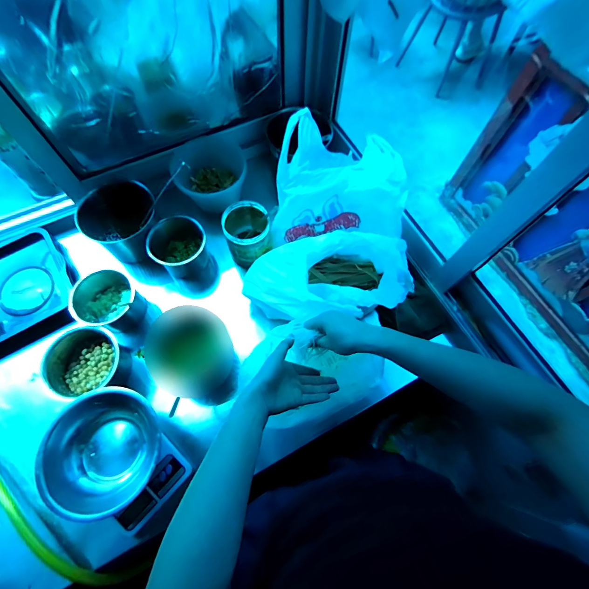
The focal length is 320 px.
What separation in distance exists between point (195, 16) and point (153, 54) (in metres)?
0.147

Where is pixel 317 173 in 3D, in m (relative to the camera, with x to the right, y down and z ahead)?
(0.041, -0.215, 0.568)

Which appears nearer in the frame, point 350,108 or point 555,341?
point 555,341

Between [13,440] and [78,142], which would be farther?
[78,142]

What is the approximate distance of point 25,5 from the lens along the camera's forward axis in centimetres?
87.3

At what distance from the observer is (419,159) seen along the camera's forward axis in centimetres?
183.3

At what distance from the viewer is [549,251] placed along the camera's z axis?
4.437ft

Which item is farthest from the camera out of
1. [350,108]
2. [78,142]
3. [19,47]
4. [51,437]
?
[350,108]

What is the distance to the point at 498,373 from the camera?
0.353m

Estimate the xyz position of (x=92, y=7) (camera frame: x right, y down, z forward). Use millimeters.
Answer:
(-552, -783, 874)

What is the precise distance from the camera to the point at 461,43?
2.146 meters

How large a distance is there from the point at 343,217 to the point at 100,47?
2.920 ft

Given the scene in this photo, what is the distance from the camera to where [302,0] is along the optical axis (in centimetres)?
60.4

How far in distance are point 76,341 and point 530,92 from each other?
1500mm

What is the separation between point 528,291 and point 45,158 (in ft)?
5.995

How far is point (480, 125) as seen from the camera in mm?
1890

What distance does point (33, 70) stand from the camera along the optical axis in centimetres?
90.3

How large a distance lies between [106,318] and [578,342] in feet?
5.883

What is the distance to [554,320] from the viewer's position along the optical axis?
4.761 feet

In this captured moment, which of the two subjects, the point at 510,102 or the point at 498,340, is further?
the point at 510,102

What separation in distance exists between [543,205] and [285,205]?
38.4cm

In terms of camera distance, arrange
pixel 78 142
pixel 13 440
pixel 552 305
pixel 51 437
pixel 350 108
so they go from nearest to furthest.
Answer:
pixel 51 437
pixel 13 440
pixel 78 142
pixel 552 305
pixel 350 108

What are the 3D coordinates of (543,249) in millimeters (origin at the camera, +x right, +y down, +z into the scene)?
(1062, -194, 1368)
